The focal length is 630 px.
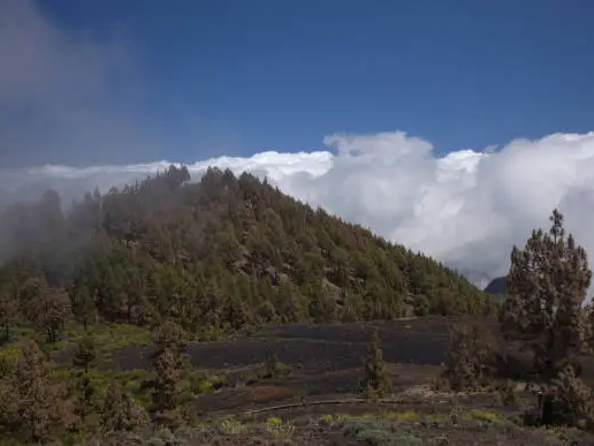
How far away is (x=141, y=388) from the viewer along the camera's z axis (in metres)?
42.4

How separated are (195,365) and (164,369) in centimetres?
2845

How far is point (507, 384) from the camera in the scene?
21.2m

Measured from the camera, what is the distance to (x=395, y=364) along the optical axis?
48.0 m

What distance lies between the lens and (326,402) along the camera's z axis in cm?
2952

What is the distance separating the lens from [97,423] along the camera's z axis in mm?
24776

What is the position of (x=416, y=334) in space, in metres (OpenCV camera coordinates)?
(12.88, 12.07, 67.55)

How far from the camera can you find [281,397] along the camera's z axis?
3523 centimetres

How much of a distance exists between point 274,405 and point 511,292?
1730cm

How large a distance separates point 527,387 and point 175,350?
17.8m

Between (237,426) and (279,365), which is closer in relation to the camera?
(237,426)

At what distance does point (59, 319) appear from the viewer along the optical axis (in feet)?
234

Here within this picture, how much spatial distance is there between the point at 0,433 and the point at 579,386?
18.1 meters

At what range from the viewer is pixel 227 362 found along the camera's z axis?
55195 millimetres

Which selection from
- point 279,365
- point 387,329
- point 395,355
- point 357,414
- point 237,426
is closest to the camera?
point 237,426

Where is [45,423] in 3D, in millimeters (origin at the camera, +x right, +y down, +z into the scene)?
(-8429, 6716, 21094)

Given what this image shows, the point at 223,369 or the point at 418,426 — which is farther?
the point at 223,369

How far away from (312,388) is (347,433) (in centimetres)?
2330

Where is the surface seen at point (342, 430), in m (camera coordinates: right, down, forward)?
(1.11, 5.04, 15.24)

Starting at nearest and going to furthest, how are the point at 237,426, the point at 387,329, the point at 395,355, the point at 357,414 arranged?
the point at 237,426 < the point at 357,414 < the point at 395,355 < the point at 387,329

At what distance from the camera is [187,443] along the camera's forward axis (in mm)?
13480

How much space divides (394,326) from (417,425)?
60608 mm

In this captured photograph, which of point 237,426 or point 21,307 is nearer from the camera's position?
point 237,426
